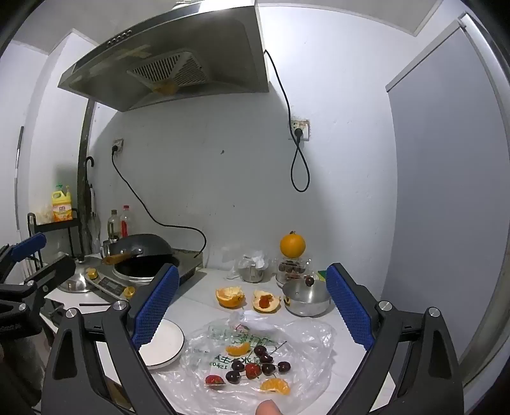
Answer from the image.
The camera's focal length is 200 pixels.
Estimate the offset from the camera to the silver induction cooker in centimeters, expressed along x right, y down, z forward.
[-44.2, 23.7, 48.1]

